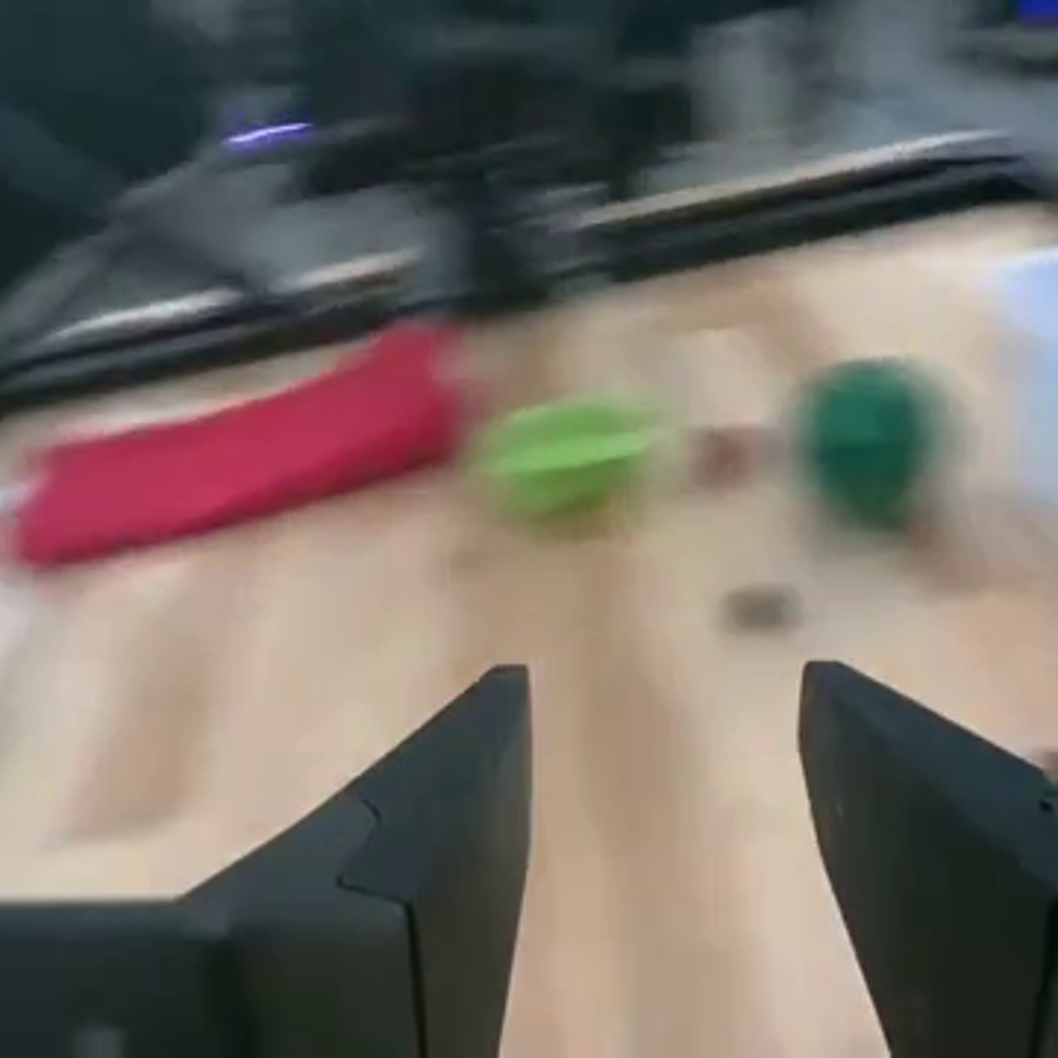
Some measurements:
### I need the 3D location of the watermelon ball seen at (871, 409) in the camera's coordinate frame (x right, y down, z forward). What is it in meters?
[0.108, -0.047, 0.354]

